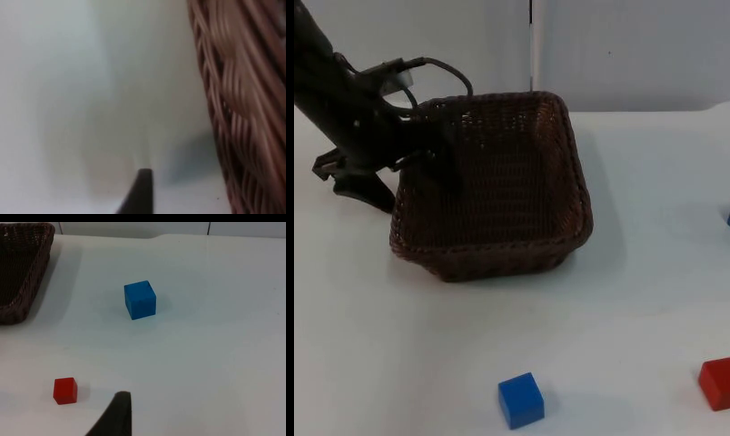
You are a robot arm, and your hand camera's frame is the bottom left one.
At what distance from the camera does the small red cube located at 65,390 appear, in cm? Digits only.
40.0
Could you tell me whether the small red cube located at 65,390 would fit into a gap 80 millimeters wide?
Yes
